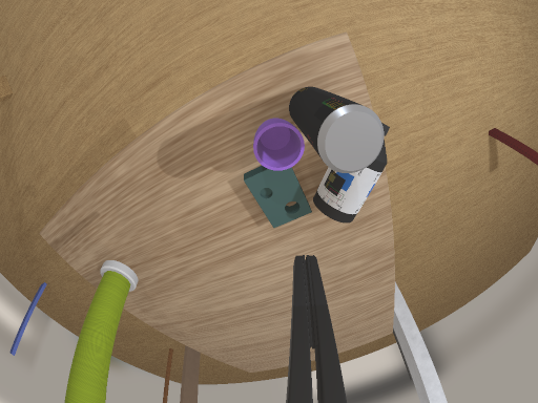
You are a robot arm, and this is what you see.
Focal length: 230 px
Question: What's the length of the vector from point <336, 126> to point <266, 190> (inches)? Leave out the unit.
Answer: 6.9

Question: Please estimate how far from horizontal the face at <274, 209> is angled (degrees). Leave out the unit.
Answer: 0

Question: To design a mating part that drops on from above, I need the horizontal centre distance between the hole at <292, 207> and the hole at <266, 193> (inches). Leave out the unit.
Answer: 1.7

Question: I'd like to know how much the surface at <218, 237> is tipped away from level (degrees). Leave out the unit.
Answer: 0

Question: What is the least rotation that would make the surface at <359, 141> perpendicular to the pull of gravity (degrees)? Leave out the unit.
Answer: 0

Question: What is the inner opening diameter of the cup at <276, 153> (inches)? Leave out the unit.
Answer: 1.9

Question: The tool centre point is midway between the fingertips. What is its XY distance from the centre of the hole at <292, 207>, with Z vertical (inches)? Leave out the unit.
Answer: 4.2

